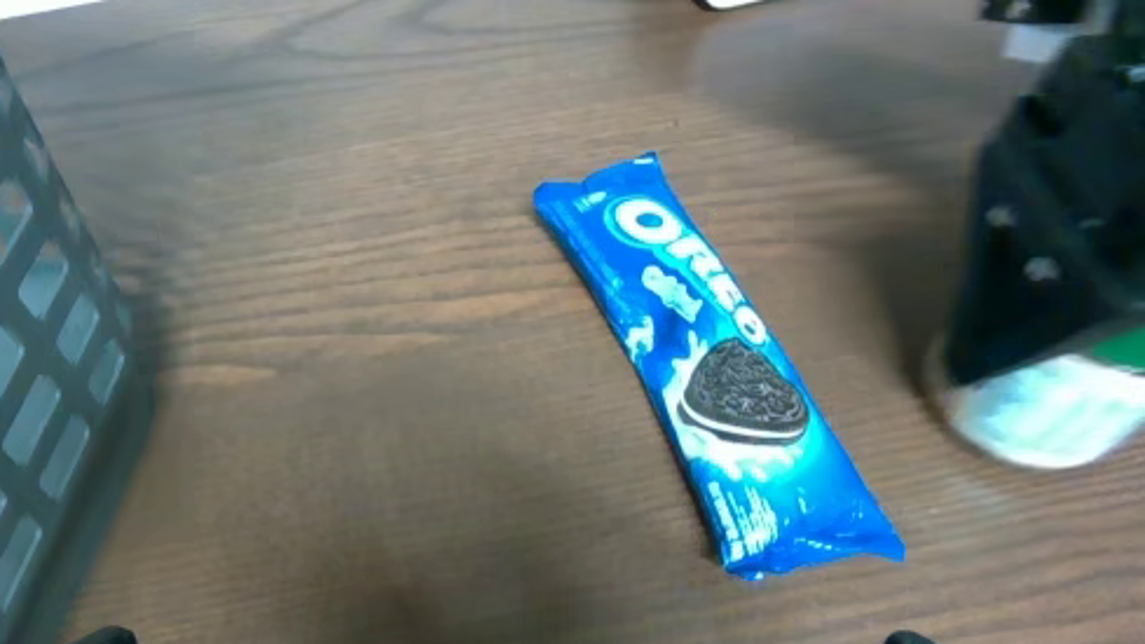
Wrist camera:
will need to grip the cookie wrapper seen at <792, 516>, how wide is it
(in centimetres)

roughly 4.9 centimetres

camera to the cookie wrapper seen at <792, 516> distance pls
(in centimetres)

Around 24.1 centimetres.

